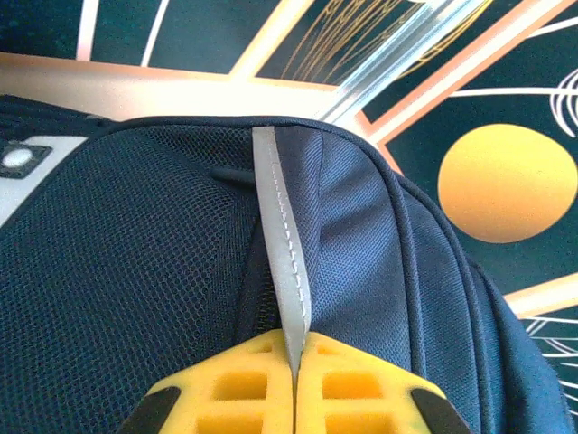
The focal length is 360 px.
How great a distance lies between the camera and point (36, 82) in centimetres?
29.3

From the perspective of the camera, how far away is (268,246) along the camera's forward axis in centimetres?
8.8

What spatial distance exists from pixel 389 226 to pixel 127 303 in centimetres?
9.0

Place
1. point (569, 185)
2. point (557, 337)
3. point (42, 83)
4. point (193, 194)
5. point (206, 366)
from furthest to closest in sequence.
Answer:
point (557, 337), point (569, 185), point (42, 83), point (193, 194), point (206, 366)

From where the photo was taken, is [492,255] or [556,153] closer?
[556,153]

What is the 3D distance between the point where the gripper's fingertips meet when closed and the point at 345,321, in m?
0.017

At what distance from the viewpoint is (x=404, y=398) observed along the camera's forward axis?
6.1 centimetres

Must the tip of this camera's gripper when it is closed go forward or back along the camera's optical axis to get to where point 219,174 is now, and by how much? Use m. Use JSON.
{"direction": "forward", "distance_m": 0.027}

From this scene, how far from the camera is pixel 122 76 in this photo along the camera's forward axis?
0.335m

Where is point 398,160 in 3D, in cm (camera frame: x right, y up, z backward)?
(19.2, 10.1, -61.4)

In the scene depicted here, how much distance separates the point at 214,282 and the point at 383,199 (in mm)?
71

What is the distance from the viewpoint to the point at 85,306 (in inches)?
4.09

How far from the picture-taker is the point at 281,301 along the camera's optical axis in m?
0.081

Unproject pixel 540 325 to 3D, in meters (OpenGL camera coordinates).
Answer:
(0.381, -0.159, -0.532)

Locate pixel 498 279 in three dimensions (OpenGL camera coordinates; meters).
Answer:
(0.331, -0.095, -0.555)

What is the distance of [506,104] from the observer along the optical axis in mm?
499

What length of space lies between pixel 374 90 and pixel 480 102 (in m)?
0.167

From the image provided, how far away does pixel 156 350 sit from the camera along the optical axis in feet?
0.322

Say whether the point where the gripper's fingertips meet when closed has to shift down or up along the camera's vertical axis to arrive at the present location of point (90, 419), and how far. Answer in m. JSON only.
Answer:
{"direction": "down", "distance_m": 0.018}

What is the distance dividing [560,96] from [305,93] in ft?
1.134

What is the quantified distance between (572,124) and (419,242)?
46.7 cm

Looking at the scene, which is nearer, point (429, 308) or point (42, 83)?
point (429, 308)

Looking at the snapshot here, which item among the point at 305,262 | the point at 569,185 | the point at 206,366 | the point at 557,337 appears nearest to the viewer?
the point at 206,366

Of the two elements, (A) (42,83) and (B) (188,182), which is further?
(A) (42,83)

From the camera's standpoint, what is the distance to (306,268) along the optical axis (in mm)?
93

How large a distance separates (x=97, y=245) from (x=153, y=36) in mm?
269

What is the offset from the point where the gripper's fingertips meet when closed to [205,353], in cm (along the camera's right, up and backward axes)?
(-2.4, -0.3, -0.4)
